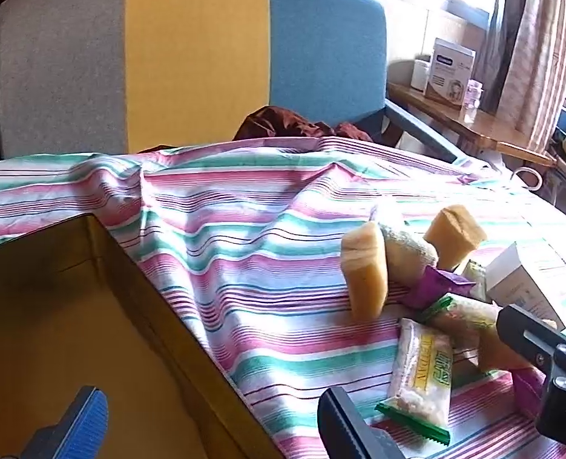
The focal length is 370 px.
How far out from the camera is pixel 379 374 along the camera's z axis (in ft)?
0.87

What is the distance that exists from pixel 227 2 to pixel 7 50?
59.8 cm

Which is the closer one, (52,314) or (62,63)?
(52,314)

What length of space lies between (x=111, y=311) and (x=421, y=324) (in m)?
0.26

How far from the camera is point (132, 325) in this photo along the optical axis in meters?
0.26

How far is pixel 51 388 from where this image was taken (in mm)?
203

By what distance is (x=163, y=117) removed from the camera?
0.91 m

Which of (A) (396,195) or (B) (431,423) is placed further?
(A) (396,195)

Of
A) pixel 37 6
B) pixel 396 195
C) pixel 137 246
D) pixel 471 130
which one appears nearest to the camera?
pixel 137 246

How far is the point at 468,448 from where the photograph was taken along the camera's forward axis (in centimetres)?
21.8

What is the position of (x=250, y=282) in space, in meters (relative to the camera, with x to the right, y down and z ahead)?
(-0.027, 0.044, 0.311)

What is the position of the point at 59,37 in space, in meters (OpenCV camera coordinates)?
(-0.540, -0.533, 0.750)

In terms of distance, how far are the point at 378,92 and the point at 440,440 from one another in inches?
40.58

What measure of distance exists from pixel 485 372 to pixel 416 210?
0.27 meters

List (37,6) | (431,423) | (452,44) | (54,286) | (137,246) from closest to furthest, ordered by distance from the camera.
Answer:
(431,423) → (54,286) → (137,246) → (37,6) → (452,44)

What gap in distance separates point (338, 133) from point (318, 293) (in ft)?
1.60

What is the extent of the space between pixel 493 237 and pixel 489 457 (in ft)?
1.21

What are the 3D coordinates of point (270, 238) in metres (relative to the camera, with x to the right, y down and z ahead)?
(-0.012, 0.009, 0.366)

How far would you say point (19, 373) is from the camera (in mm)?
204

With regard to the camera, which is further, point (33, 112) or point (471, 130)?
point (471, 130)

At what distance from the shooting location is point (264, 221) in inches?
15.98

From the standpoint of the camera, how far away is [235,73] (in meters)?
0.92

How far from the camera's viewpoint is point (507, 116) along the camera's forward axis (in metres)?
1.42
